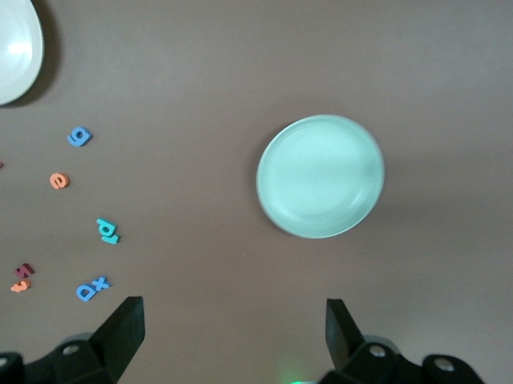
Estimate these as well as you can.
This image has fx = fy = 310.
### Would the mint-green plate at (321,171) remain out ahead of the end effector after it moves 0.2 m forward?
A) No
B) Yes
B)

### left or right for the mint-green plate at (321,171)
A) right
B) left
A)

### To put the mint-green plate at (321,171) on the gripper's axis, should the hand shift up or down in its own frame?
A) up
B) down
A)

